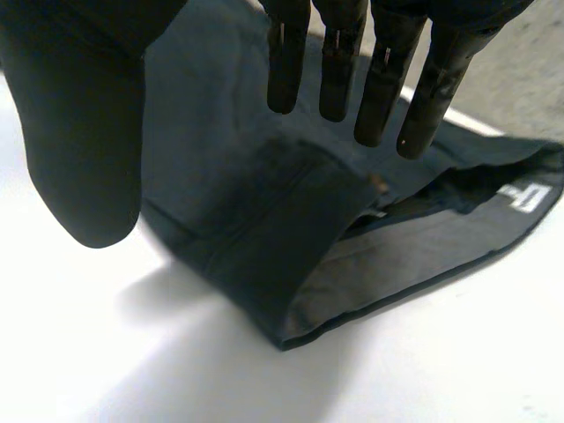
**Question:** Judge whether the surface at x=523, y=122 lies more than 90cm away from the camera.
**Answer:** no

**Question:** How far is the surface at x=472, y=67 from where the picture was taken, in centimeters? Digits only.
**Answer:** 59.7

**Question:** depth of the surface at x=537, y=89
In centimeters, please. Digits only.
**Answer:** 55.2

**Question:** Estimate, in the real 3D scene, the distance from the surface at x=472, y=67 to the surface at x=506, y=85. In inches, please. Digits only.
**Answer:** 2.5

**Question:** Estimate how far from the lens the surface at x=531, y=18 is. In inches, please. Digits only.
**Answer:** 20.9

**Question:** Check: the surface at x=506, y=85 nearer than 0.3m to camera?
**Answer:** no

